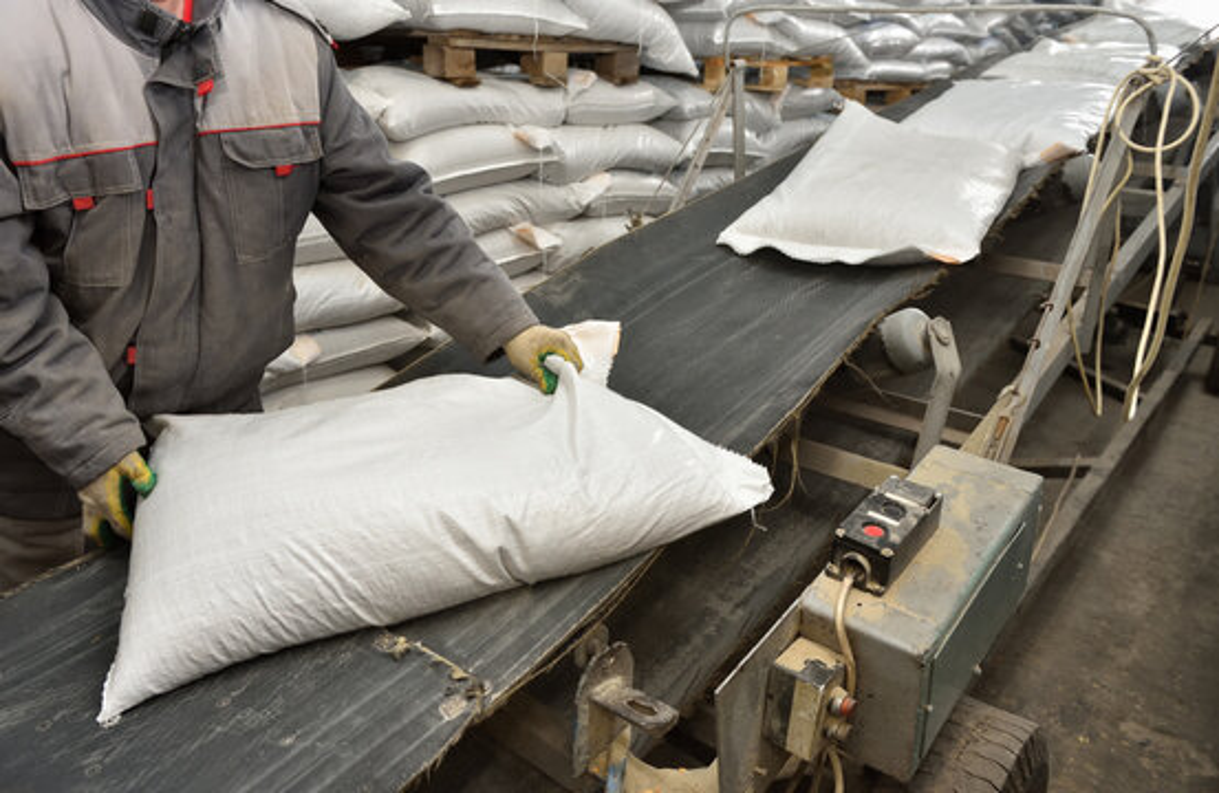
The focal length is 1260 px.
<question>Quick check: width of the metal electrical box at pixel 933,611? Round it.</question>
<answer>0.2 m</answer>
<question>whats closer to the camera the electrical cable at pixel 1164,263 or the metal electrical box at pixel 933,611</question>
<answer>the metal electrical box</answer>
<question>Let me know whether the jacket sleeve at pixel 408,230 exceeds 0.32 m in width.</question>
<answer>no</answer>
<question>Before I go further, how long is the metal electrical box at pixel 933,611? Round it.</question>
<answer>0.4 m</answer>
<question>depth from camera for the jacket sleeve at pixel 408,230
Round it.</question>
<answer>1.9 m</answer>
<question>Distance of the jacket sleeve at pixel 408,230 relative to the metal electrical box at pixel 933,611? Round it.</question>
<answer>0.9 m</answer>
